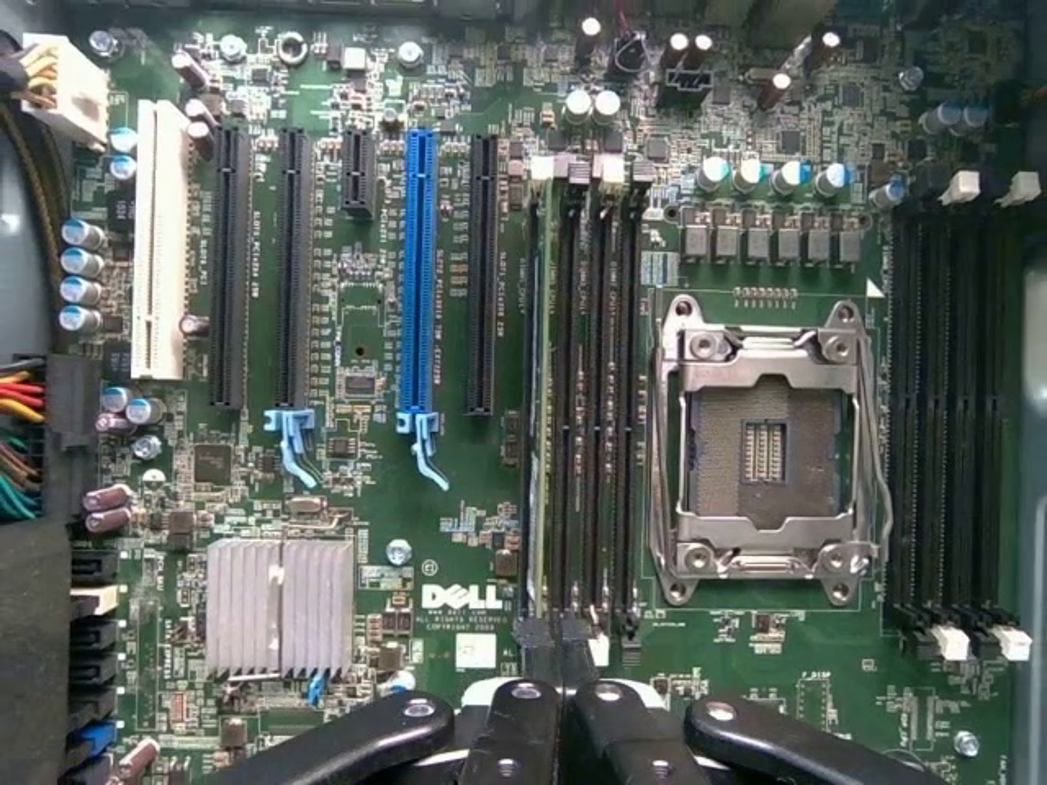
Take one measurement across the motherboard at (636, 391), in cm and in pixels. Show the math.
True size ≈ 30.5 cm
Endpoints: (103, 390), (1013, 392)
Size in the image = √((1013 − 103)² + (392 − 390)²) = 910 px
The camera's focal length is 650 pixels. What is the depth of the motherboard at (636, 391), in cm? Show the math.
Depth = focal length × true size / size in the image = 650 × 30.5 / 910 = 21.8 cm
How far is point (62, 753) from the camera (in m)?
0.188
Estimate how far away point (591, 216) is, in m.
0.212
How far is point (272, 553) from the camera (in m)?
0.205
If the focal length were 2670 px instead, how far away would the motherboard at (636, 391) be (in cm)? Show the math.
Depth = focal length × true size / size in the image = 2670 × 30.5 / 910 = 89.5 cm
